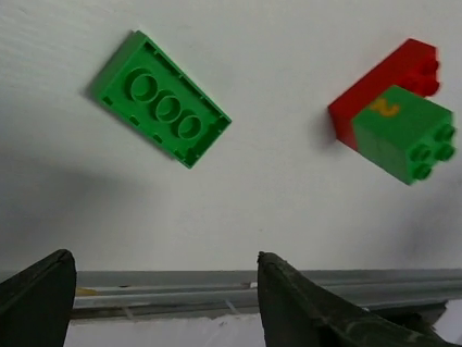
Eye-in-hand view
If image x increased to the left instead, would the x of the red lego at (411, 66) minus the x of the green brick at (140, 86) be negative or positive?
negative

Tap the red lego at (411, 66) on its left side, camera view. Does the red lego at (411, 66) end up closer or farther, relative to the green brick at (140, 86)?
farther

